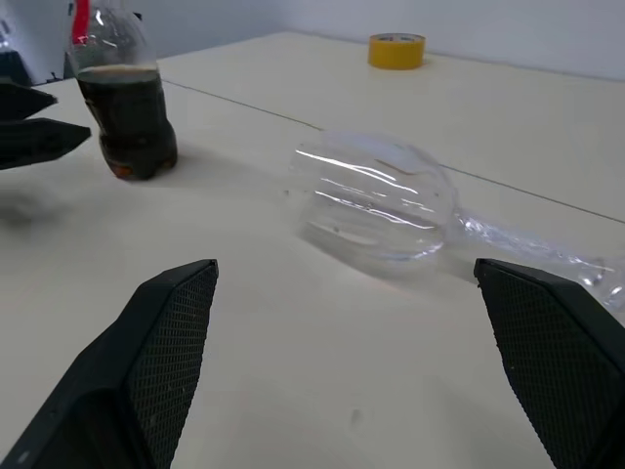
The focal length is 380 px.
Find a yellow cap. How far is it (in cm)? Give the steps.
Pixel: (395, 51)
Edges: (370, 49), (423, 53)
Size in pixels = √((423 − 370)² + (53 − 49)²) = 53 px
Real size ≈ 8.1 cm
Depth = focal length × real size / size in pixels = 380 × 8.1 / 53 = 58.1 cm
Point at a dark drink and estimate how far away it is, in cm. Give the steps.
Pixel: (124, 97)
Edges: (116, 66), (144, 179)
Size in pixels = √((144 − 116)² + (179 − 66)²) = 116 px
Real size ≈ 8.9 cm
Depth = focal length × real size / size in pixels = 380 × 8.9 / 116 = 29.2 cm
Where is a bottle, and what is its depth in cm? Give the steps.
Pixel: (113, 63)
Edges: (84, 99), (158, 73)
Size in pixels = √((158 − 84)² + (99 − 73)²) = 78 px
Real size ≈ 5.8 cm
Depth = focal length × real size / size in pixels = 380 × 5.8 / 78 = 28.3 cm
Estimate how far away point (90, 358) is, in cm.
5.9
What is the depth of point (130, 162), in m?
0.311
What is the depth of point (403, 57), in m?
0.567
